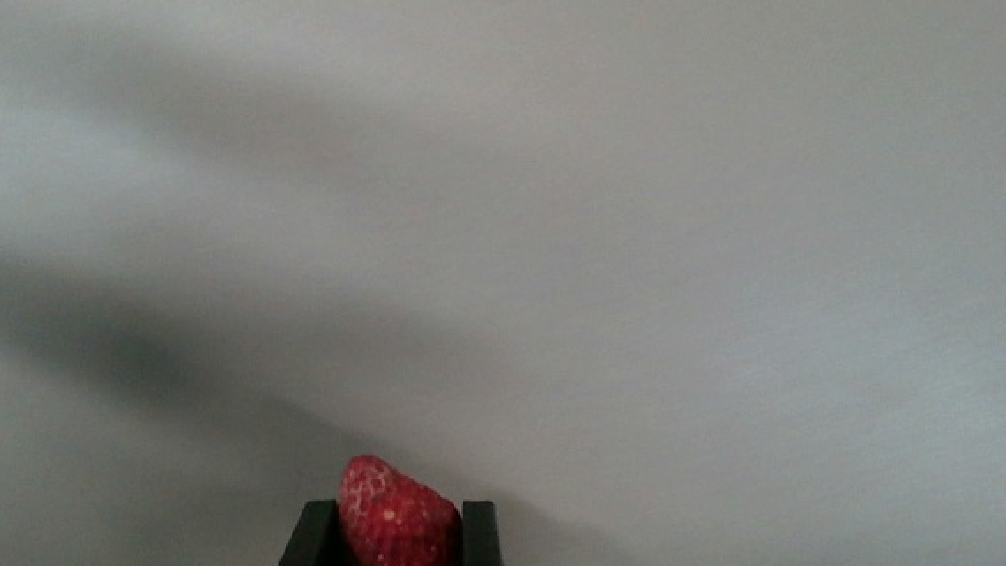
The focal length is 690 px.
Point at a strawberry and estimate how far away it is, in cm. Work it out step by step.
Pixel: (402, 535)
Endpoints: (345, 540), (460, 533)
Apparent span = √((460 - 345)² + (540 - 533)²) = 115 px
Real span ≈ 2.5 cm
Distance from the camera = focal length · real span / apparent span = 690 · 2.5 / 115 = 15.0 cm
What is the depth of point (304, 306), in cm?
22.9
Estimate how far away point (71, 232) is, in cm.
24.8
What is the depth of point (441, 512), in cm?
14.9
